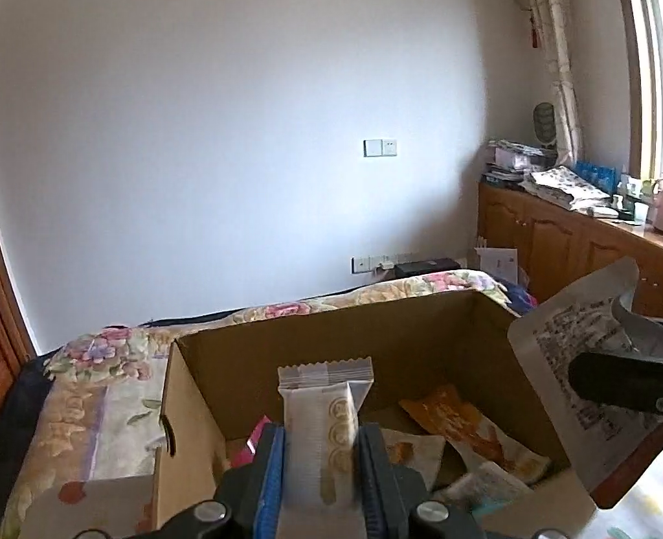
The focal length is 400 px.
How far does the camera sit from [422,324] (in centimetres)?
37.8

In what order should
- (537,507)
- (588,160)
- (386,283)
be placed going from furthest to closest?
1. (588,160)
2. (386,283)
3. (537,507)

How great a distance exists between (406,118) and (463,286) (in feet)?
3.296

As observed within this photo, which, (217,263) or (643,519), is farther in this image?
(217,263)

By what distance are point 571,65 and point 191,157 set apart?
191.7 cm

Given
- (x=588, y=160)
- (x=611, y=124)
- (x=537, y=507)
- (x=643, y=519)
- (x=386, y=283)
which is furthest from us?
(x=588, y=160)

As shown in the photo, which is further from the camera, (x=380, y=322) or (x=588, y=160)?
(x=588, y=160)

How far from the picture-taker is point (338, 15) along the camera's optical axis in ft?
5.224

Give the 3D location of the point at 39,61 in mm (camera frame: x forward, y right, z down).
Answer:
(1263, -1292, -1022)

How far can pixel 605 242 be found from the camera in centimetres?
127.6

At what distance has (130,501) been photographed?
0.280 meters

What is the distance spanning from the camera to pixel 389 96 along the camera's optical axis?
5.865 feet

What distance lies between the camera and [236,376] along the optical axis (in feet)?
1.116

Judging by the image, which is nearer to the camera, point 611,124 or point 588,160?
point 611,124

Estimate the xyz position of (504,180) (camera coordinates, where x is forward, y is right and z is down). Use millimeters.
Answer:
(1866, 874, -478)

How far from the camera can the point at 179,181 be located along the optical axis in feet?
5.480

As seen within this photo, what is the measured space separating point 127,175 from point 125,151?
4.39 inches

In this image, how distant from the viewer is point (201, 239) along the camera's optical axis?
1787 mm

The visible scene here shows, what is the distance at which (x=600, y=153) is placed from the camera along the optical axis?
5.169ft

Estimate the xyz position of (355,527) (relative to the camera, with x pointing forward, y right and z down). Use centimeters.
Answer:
(9.0, 0.7, 6.8)

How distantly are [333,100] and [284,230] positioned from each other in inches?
26.13

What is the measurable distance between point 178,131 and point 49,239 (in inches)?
31.61

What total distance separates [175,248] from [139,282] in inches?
9.77
